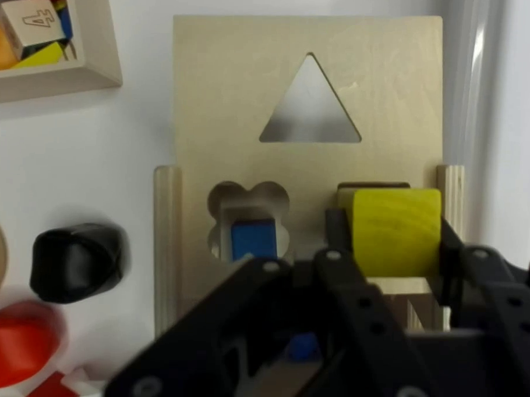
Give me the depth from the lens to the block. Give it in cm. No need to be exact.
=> It's about 14cm away.
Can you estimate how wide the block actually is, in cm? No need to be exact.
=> Around 3cm across.
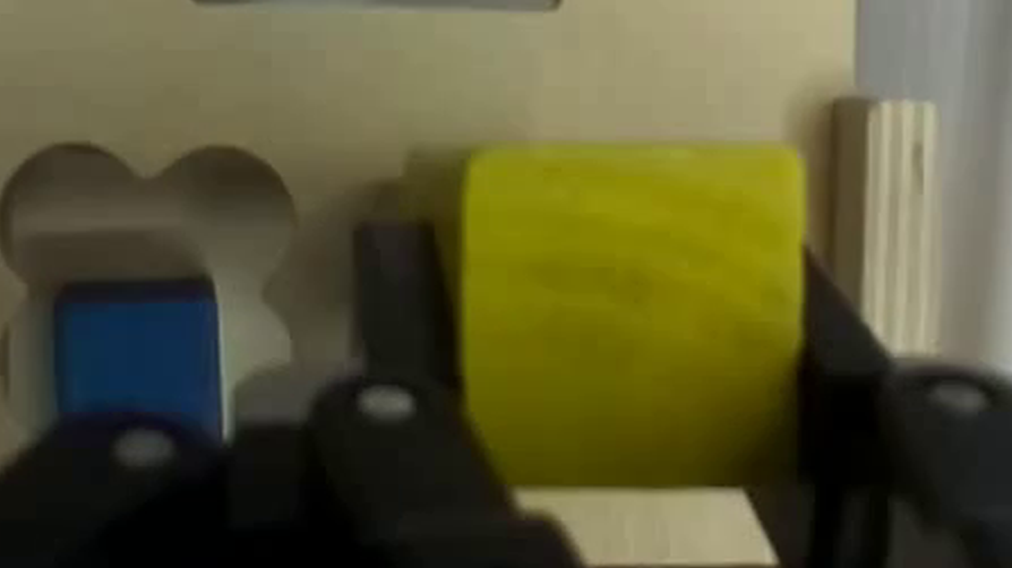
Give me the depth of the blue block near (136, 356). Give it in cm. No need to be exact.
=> It's about 30cm away.
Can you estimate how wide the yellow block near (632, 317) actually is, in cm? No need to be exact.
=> Around 3cm across.
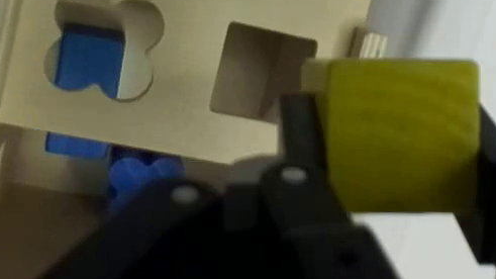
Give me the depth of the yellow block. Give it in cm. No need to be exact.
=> It's about 15cm away.
